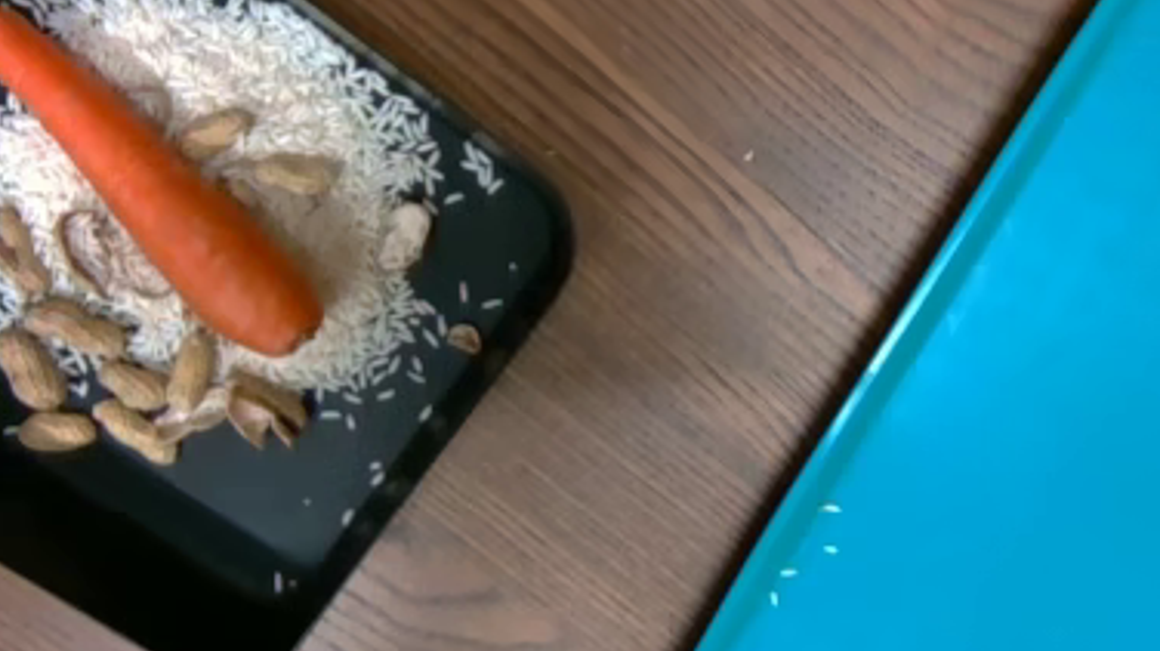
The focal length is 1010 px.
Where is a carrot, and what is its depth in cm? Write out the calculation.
Position in the image: (208, 248)
Opposite edges: (99, 192), (160, 135)
Span in pixels = sqrt((160 - 99)^2 + (192 - 135)^2) = 83 px
Real span: about 2.3 cm
Distance = focal length * real span / span in pixels = 1010 * 2.3 / 83 = 28.0 cm
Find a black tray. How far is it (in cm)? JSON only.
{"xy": [202, 550], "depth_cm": 32.9}
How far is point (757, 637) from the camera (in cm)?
35.2
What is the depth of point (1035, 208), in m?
0.328
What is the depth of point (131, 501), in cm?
32.3
